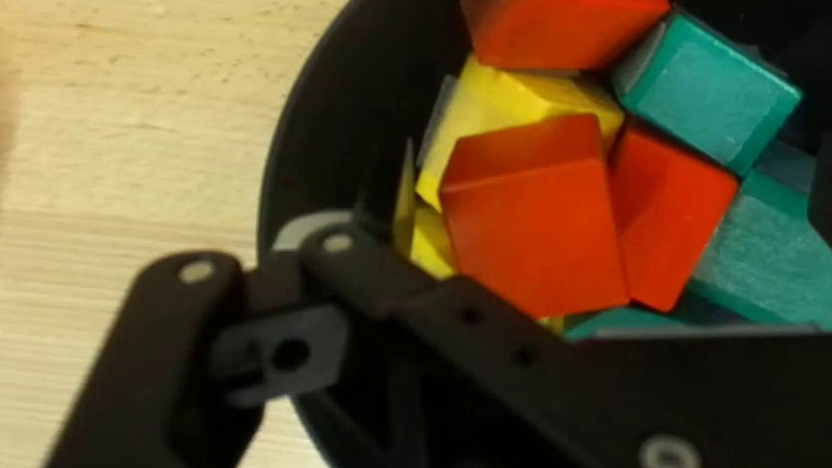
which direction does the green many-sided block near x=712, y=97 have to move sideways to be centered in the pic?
left
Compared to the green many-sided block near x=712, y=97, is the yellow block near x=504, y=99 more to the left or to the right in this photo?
left
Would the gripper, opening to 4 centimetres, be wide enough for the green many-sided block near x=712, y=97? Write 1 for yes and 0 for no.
1
